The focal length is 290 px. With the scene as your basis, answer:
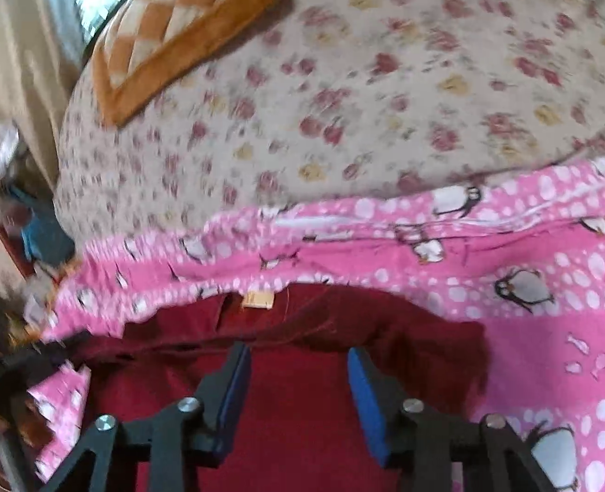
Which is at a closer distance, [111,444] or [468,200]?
[111,444]

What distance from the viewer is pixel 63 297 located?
47.7 cm

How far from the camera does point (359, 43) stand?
0.249 m

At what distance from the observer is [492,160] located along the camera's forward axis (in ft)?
0.681

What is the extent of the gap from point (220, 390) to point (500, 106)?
30.7cm

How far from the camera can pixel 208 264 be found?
370 millimetres

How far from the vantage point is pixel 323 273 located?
0.292m

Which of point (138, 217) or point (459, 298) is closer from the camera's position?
point (459, 298)

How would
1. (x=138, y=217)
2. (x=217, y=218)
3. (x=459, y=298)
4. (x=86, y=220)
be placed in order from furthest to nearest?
(x=86, y=220) → (x=138, y=217) → (x=217, y=218) → (x=459, y=298)

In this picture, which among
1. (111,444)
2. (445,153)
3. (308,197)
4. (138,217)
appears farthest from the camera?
(138,217)

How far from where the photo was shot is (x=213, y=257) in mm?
360

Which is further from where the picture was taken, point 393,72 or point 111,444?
point 393,72

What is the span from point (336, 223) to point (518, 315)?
7.21 inches

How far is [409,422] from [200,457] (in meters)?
0.061

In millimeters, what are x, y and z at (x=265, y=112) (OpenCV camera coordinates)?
(-44, -164, 318)

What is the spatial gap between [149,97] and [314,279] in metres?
0.371

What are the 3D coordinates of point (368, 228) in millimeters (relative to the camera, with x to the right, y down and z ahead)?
(64, -17, 269)

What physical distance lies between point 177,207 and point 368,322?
0.335m

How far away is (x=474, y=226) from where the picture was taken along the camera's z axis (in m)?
0.224

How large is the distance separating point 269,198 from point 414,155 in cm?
16.6

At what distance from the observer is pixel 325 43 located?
261 millimetres

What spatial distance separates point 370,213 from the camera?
26.1cm

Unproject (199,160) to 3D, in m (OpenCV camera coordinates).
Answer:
(-0.142, -0.122, 0.368)
